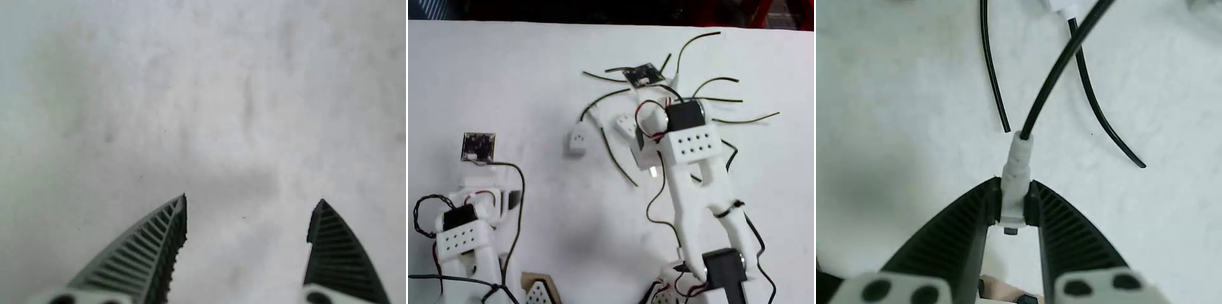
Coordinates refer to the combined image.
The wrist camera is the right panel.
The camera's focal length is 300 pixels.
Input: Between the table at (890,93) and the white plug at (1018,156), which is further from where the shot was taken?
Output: table
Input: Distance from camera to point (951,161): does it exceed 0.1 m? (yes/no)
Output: Yes
